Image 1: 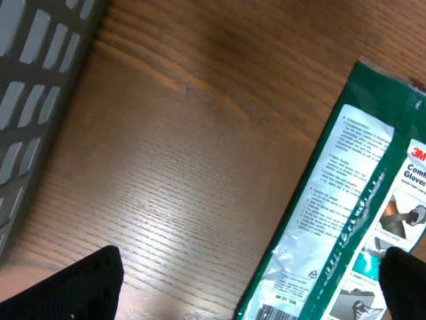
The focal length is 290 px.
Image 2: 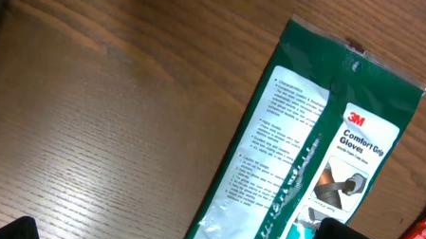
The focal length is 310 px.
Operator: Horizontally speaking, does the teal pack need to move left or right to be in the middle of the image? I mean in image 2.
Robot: left
